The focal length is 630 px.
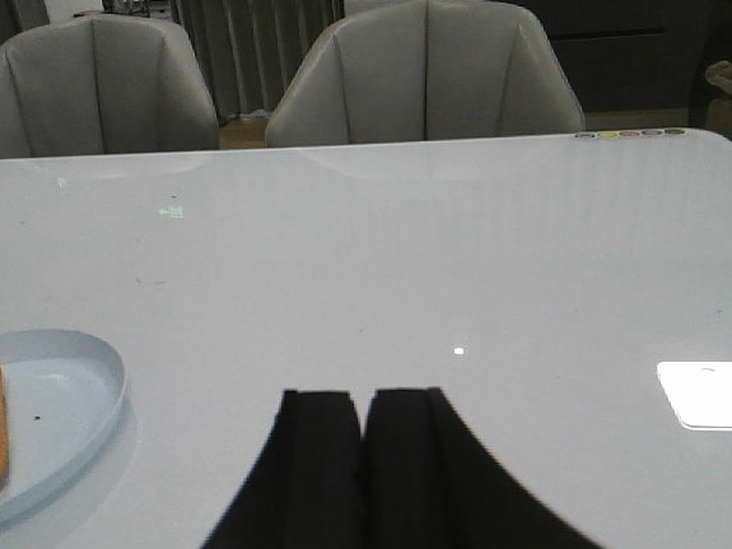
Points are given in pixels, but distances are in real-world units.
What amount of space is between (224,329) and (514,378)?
8.54 inches

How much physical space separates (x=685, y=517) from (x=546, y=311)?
7.42 inches

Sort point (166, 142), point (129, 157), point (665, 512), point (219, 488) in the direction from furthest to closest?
point (166, 142) → point (129, 157) → point (219, 488) → point (665, 512)

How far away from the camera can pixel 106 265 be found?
58.3 cm

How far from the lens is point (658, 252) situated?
21.49 inches

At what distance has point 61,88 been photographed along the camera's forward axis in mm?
1172

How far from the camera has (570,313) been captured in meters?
0.469

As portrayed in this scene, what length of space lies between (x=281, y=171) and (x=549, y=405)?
1.662ft

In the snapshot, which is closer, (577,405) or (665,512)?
(665,512)

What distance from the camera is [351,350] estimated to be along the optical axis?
44.3 cm

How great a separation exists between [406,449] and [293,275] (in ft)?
1.491

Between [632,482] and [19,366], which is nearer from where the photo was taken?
[632,482]

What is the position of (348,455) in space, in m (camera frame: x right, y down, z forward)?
(-0.003, 0.027, 0.094)

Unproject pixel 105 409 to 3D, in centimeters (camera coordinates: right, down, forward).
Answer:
(-16.7, 8.6, 40.1)

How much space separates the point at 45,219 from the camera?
27.32 inches

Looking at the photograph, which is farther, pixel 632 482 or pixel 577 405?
pixel 577 405

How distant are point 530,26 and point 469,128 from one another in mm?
172

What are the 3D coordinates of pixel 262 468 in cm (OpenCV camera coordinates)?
(-1.5, 2.8, 9.1)

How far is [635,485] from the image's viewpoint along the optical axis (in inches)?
12.88

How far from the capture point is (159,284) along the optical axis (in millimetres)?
545

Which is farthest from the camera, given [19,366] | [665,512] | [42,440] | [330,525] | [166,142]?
[166,142]

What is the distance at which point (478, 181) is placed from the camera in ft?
2.362

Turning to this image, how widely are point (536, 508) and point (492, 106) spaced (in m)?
0.965
